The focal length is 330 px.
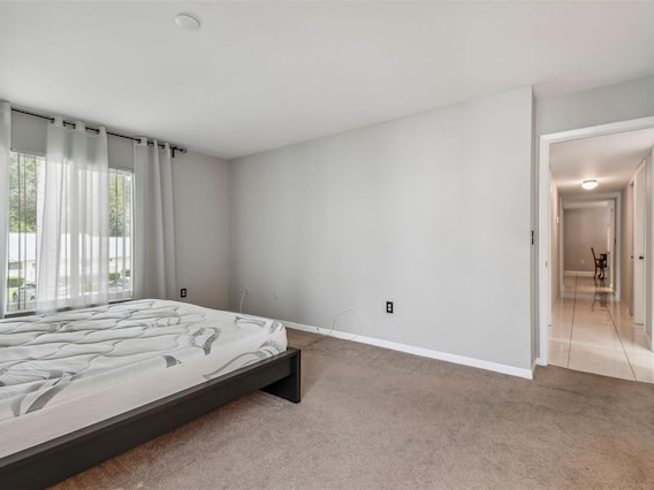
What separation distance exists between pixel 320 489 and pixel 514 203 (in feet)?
8.26

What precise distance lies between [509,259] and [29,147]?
4618 millimetres

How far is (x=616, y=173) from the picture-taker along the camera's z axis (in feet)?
17.0

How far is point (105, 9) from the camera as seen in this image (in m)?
1.89

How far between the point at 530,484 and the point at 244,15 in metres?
2.84

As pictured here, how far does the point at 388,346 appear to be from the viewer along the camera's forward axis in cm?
350

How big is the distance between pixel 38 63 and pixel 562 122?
412 cm

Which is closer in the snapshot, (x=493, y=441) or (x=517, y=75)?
(x=493, y=441)

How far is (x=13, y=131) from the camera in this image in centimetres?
327

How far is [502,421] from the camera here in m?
2.02

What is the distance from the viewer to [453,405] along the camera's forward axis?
2238mm

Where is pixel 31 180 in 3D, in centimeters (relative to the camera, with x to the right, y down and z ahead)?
(-285, -63, 336)

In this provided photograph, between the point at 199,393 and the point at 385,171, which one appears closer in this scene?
the point at 199,393

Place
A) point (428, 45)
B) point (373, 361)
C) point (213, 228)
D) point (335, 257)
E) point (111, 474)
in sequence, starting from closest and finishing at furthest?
point (111, 474)
point (428, 45)
point (373, 361)
point (335, 257)
point (213, 228)

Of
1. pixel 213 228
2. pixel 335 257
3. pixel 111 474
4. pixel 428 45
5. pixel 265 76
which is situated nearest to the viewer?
pixel 111 474

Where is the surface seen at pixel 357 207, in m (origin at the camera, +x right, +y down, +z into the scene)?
(0.36, -0.43, 3.78)

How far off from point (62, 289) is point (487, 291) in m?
4.10

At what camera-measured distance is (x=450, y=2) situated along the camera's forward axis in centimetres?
177

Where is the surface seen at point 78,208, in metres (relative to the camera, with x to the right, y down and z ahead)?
(-2.55, -0.37, 3.56)

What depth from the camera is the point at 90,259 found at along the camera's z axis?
3.65 m

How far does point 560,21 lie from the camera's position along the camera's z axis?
1.87 meters

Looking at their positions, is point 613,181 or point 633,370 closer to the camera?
point 633,370

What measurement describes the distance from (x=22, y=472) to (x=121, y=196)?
3356 millimetres
